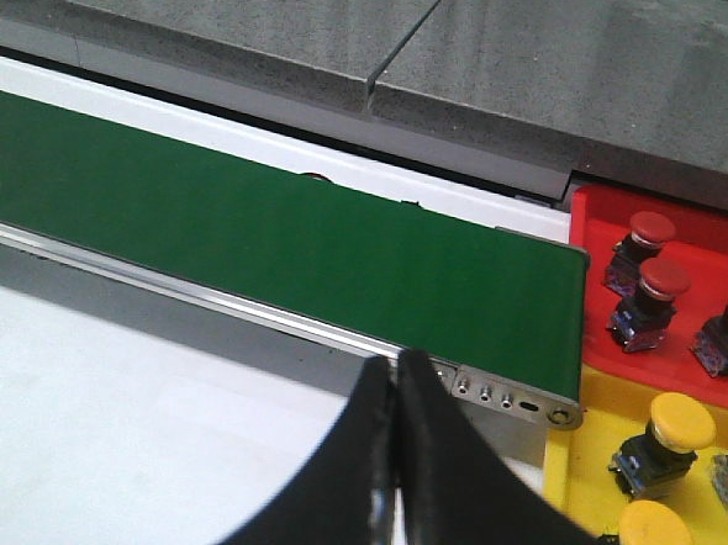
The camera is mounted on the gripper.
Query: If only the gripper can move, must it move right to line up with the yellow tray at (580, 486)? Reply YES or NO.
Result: YES
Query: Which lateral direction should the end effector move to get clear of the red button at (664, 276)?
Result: left
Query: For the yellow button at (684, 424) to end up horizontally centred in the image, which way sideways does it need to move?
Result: left
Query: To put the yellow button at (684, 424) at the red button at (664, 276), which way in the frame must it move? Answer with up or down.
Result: up
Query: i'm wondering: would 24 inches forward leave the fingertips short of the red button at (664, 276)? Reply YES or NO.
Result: NO
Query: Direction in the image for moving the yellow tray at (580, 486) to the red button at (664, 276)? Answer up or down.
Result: up
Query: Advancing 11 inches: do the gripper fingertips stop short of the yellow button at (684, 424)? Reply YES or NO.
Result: NO
